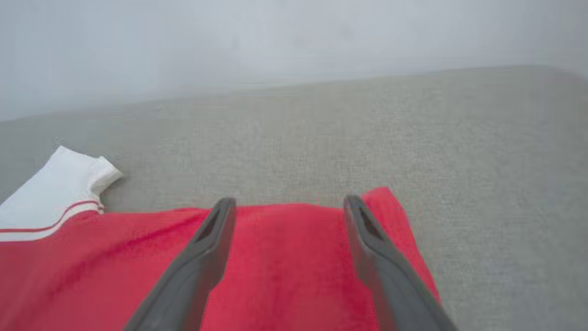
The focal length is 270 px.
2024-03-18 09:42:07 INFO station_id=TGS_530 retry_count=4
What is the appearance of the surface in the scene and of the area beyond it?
The surface is grey and looks like woven fabric, with a plain, pale area beyond it.
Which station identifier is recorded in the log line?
The recorded station identifier is TGS_530.
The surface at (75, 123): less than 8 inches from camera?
no
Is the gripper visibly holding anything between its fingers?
The two fingers are apart and do not appear to be gripping anything, although it is unclear whether they are touching the material in front of them.
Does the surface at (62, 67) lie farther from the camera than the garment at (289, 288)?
yes
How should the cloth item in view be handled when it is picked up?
It should be pinched by a raised fold or edge and lifted slowly, as it is soft and may hang loosely.
